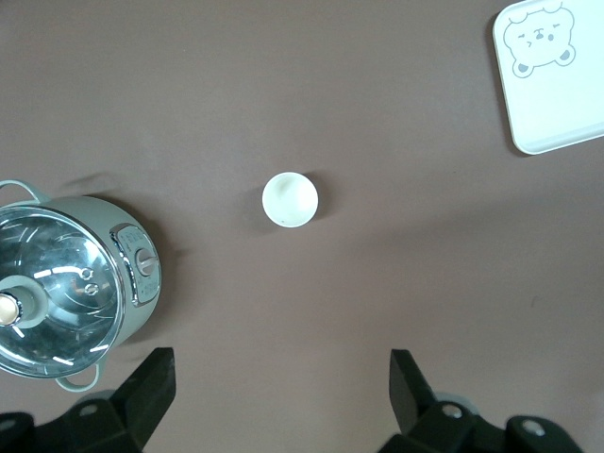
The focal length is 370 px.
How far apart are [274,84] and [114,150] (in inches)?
10.92

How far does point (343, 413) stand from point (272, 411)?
0.419 feet

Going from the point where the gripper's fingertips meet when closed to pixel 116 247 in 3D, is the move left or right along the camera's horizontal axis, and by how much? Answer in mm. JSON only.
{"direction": "left", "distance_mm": 243}

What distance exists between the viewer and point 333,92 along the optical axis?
563 millimetres

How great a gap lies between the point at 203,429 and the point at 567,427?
2.121 ft

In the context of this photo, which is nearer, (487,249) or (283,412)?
(487,249)

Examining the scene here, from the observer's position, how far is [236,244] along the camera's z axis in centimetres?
60.5

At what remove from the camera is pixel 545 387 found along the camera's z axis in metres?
0.628

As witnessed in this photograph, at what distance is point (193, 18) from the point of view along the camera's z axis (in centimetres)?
55.1

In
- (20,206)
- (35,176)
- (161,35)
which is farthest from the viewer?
(35,176)

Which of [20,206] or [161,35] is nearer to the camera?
[20,206]

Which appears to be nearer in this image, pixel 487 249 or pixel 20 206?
pixel 20 206

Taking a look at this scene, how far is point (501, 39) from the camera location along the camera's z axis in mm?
540

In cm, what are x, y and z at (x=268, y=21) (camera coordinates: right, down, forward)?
(-5.5, -31.7, 54.9)

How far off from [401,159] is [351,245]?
0.158 meters

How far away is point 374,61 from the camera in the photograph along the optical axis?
55.5cm

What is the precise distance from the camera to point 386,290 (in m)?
0.610

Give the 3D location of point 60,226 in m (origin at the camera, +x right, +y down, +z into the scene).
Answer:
(-0.354, -0.007, 0.525)

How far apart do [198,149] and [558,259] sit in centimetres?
61.0

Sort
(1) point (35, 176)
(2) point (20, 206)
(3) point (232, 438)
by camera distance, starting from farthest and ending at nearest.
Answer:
(3) point (232, 438) > (1) point (35, 176) > (2) point (20, 206)

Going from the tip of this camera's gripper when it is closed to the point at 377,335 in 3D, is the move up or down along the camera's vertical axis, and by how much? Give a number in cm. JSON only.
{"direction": "down", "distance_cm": 11.6}

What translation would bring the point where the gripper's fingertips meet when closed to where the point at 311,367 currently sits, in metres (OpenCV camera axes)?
(0.022, 0.176, 0.470)

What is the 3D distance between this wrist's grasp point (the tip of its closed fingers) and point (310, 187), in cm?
41.6

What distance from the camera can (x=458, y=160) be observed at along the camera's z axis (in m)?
0.574

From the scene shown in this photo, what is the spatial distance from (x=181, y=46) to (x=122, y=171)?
0.217 metres

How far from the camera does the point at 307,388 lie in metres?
0.641

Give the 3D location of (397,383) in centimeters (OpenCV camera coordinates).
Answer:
(3.6, 5.9, 14.0)
